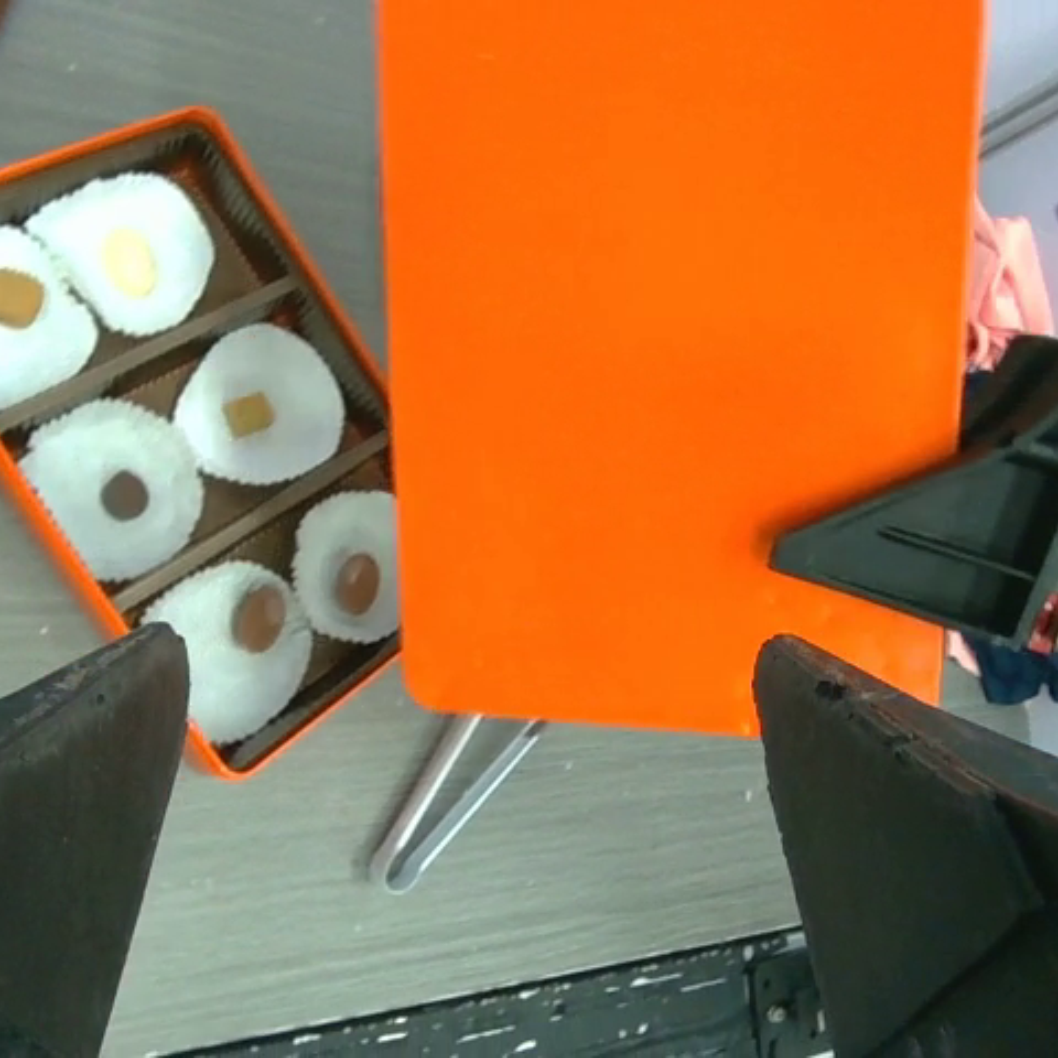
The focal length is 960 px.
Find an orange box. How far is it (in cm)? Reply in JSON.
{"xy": [267, 285], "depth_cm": 57.1}
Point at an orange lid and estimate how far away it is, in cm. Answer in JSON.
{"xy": [675, 170], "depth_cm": 30.8}
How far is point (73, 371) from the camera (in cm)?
50.9
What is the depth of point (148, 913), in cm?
49.3
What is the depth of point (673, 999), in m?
0.63
